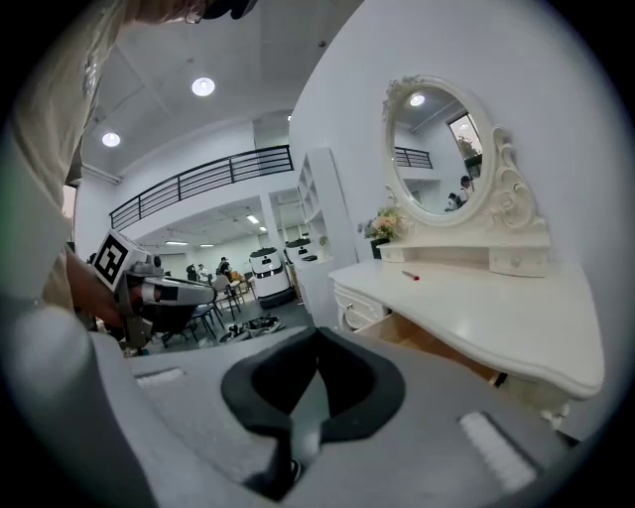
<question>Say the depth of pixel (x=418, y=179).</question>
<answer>0.63 m</answer>
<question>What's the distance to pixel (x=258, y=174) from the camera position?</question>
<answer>3.34 m</answer>
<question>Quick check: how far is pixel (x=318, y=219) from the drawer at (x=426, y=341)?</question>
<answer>1.82 m</answer>
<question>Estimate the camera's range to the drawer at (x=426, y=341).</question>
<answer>0.33 m</answer>
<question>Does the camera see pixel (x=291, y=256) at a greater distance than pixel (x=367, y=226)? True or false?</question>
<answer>true</answer>
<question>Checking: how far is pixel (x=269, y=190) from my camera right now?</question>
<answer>3.35 m</answer>
